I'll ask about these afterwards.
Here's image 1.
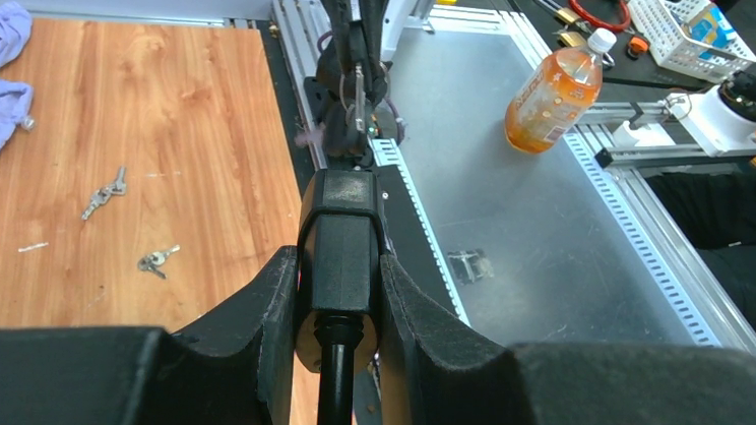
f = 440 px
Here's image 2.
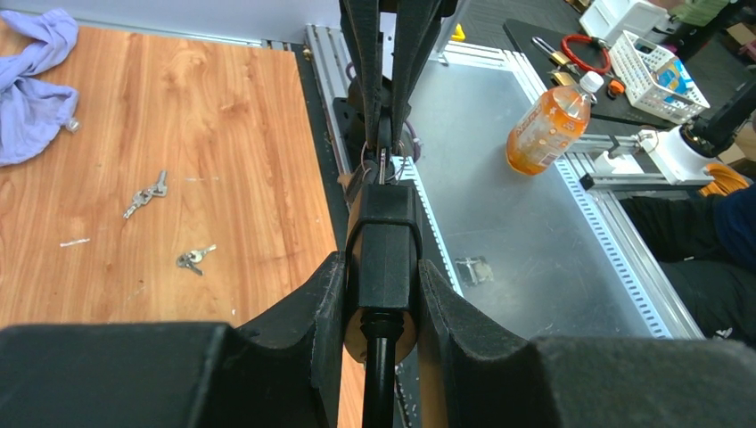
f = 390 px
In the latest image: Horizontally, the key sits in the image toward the left.
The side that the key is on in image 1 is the left.
